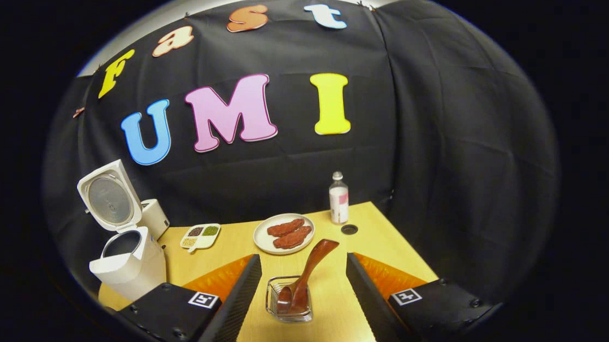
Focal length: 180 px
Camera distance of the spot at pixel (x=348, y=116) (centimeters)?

69.7 cm

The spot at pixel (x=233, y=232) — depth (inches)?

21.8 in

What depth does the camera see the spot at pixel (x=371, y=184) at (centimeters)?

82.1 cm

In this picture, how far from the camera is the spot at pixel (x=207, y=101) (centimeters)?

55.4 cm

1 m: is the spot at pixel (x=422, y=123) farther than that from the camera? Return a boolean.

false

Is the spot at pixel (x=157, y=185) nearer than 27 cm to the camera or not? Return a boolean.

false

